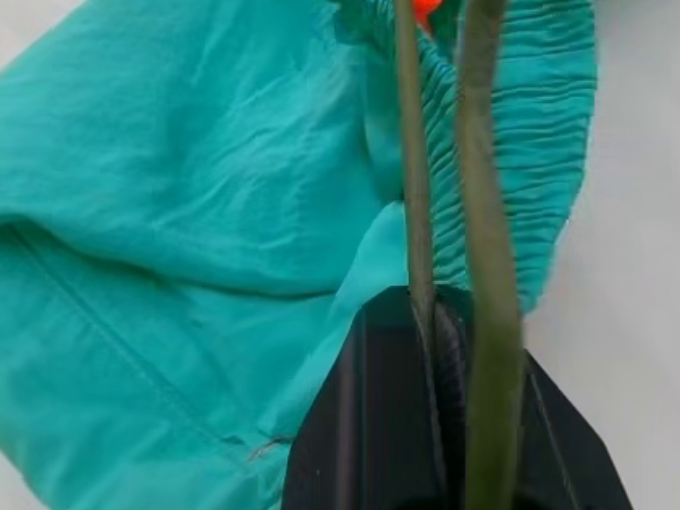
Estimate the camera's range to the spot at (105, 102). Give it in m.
0.164 meters.

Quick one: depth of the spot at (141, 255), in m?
0.143 meters.

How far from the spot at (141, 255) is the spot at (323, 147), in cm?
4.8 centimeters.

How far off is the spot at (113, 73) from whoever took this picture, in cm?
17.1 centimeters.

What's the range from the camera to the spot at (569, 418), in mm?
67 millimeters.

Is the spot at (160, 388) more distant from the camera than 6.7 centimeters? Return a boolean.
True

